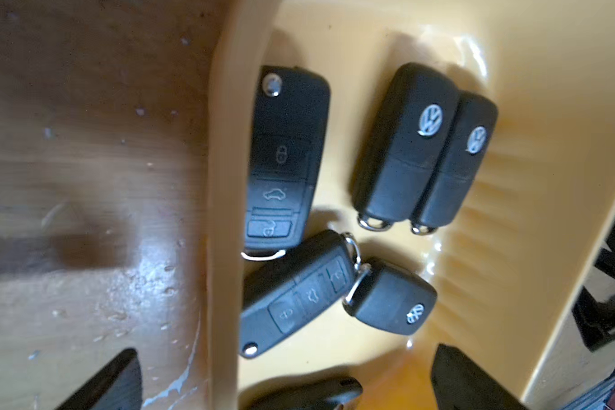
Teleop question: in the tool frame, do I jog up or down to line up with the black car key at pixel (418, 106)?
Up.

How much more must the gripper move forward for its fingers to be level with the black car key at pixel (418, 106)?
6.5 cm.

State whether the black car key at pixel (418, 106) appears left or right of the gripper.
Right.

